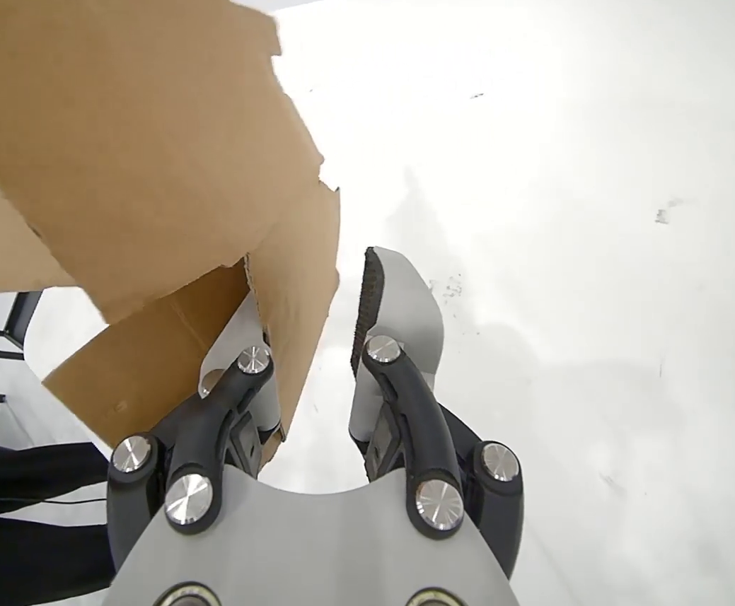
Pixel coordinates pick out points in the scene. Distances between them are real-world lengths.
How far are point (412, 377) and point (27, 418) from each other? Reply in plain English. In the real scene, point (412, 377) and point (27, 418) are separated by 223.6 cm, point to point.
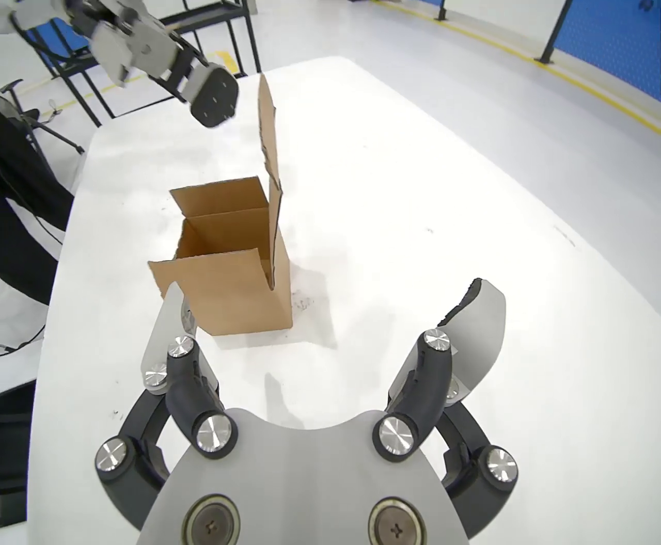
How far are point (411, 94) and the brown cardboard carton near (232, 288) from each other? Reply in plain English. In the real scene, point (411, 94) and the brown cardboard carton near (232, 288) are separated by 224.9 cm, point to point.
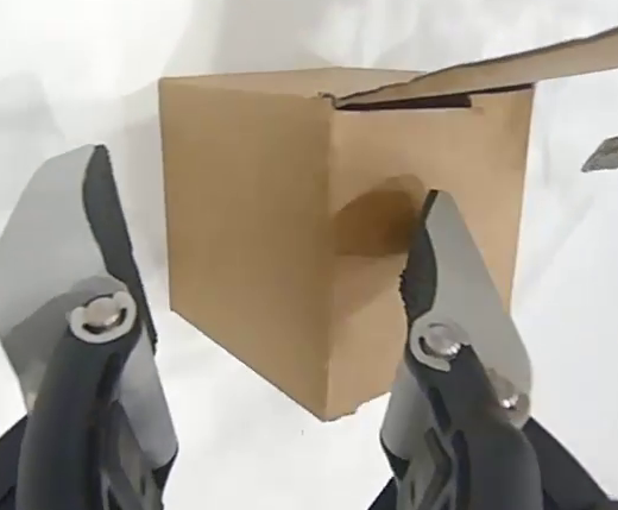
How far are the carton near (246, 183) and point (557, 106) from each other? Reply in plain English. In the real scene, the carton near (246, 183) and point (557, 106) are separated by 26.5 cm, point to point.
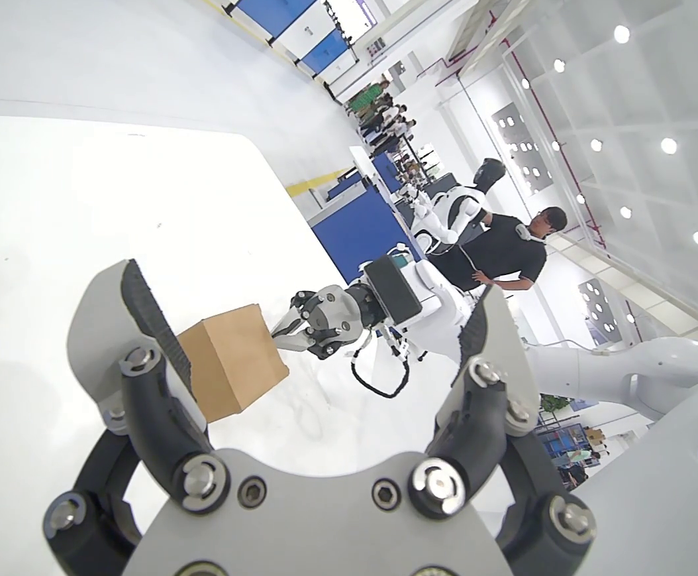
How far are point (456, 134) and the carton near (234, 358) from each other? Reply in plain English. In the real scene, point (456, 134) and the carton near (234, 358) are separated by 751.4 cm, point to point.
